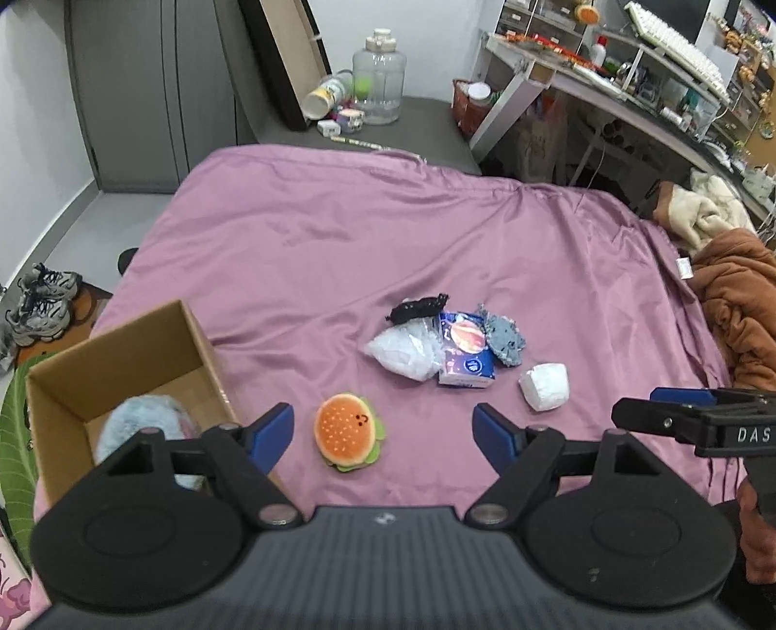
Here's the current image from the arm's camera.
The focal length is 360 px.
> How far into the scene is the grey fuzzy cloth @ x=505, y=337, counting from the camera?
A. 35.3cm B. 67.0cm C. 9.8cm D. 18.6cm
A. 35.3cm
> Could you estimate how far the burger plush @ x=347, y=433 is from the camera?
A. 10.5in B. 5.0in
A. 10.5in
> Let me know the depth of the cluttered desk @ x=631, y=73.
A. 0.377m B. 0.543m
B. 0.543m
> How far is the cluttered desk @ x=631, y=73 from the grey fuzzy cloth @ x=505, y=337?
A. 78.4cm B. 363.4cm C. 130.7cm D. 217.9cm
A. 78.4cm
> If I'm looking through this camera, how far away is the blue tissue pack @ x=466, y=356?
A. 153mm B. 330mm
B. 330mm
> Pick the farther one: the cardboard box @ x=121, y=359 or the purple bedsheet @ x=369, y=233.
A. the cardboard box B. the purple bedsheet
B. the purple bedsheet
